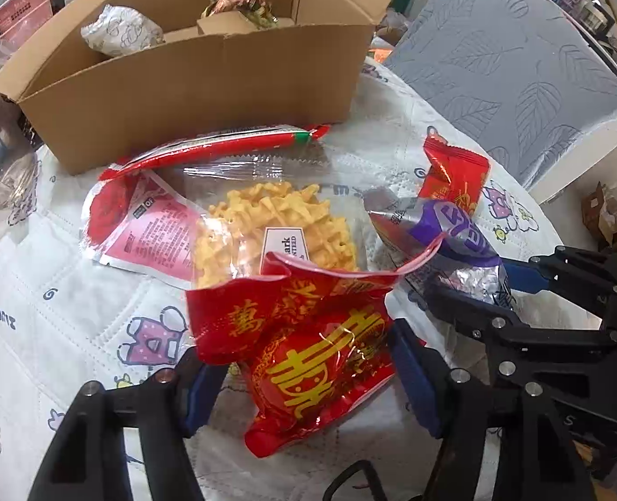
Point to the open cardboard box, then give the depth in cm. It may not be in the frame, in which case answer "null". (x=199, y=75), 12 cm
